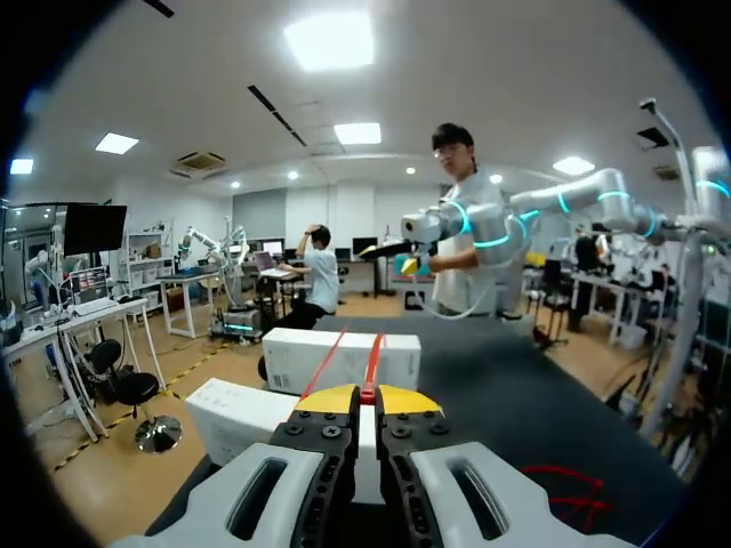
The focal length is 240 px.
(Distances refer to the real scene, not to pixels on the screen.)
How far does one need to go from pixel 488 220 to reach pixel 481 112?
2631mm

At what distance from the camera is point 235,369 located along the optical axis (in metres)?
1.837

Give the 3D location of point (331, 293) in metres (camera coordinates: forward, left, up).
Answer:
(2.355, 0.386, -0.112)

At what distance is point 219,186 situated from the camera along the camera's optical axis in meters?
4.206

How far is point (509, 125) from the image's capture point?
7.426 feet

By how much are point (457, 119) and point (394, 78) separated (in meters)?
1.129

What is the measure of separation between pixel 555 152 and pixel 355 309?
4379mm

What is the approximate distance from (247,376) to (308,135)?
10.131ft

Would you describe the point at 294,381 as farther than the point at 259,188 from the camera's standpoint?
No

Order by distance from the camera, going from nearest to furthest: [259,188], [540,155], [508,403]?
1. [508,403]
2. [540,155]
3. [259,188]

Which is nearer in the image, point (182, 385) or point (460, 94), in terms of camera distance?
point (182, 385)

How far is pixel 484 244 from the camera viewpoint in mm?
573

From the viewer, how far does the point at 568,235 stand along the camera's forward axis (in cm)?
453.7

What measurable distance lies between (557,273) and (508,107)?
2010 mm

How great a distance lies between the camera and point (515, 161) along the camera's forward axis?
11.348 ft

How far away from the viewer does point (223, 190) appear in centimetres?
446.5

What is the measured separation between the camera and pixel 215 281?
3.880 metres

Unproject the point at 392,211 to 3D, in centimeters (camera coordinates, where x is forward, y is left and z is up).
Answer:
(503.5, -45.3, 152.1)

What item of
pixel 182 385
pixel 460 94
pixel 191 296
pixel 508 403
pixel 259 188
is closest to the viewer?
pixel 508 403

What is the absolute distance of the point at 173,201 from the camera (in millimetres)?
3473

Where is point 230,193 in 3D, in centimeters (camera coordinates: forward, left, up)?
(478.8, 336.2, 212.7)

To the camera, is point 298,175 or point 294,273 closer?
point 294,273

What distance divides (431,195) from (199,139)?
4.555m
